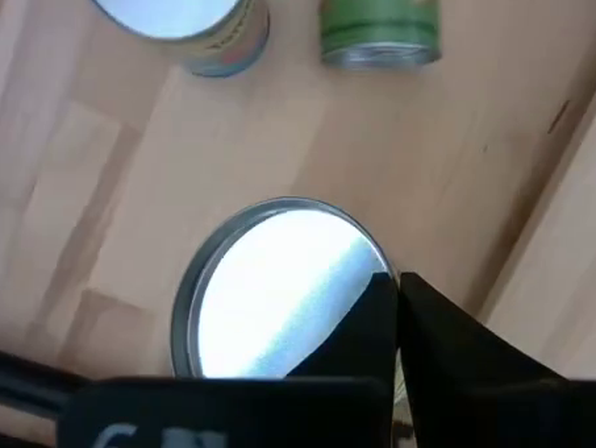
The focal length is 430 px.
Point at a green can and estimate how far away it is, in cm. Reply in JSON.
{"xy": [380, 7], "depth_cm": 20.1}
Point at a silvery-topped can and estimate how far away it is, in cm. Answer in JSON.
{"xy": [196, 12], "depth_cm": 16.4}
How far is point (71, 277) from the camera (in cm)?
26.6
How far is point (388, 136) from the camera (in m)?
0.278
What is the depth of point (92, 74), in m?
0.250
